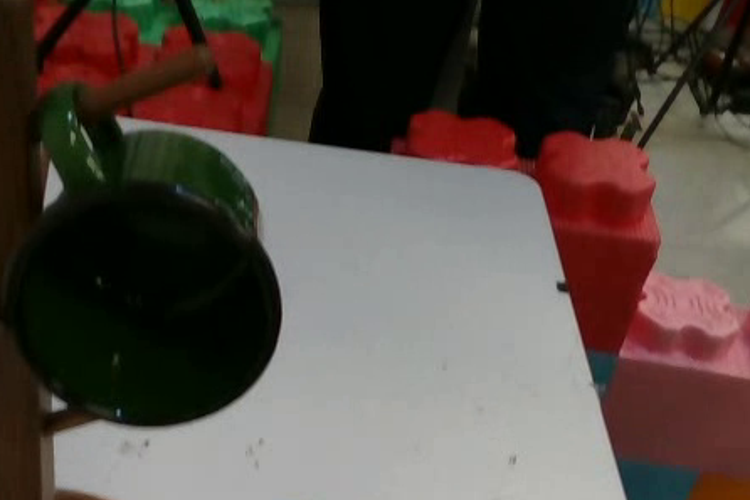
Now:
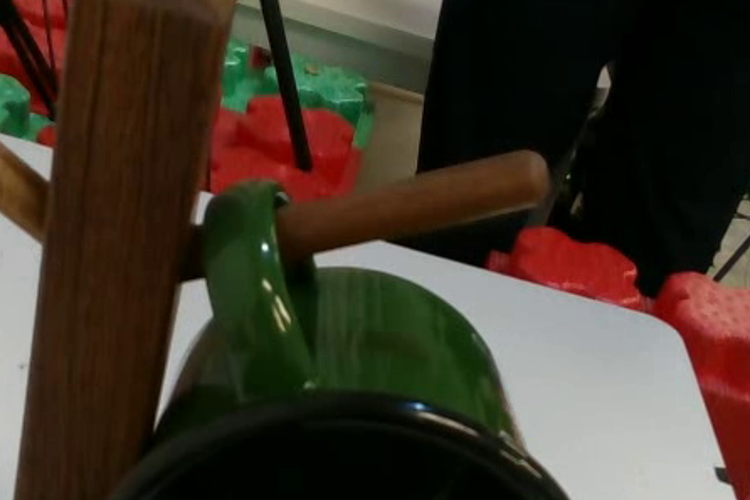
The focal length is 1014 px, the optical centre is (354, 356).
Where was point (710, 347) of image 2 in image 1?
[578, 193]
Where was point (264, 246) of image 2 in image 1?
[69, 113]
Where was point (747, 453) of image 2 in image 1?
[622, 279]
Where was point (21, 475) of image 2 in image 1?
out of view
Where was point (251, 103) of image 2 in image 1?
[166, 35]
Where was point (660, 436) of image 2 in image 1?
[512, 264]
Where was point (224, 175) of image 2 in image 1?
[146, 103]
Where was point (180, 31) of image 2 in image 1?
out of view
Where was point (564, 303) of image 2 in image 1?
[438, 171]
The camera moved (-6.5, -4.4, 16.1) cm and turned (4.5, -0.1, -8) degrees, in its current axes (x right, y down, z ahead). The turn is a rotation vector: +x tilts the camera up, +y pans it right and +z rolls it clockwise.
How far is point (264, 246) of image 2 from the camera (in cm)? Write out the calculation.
Match in image 1: (69, 113)
Lens distortion: small
With the camera's turn undone = (69, 113) rotated by (-4.5, 0.1, 8) degrees = (106, 159)
Parallax in x = 106 - 264 = -158 px
Pixels from centre = 106 - 354 = -248 px
Depth = (focal length · move right - pixels from centre · move ahead) / parallax = (1014 · (-6.5) - (-248) · 16.1) / (-158) = (-6591 - (-3992.8)) / (-158) = -2598.2 / (-158) = 16.4 cm
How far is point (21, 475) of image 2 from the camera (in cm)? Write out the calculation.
Match in image 1: out of view, so can't triangulate
Estimated depth ≈ 19.3 cm
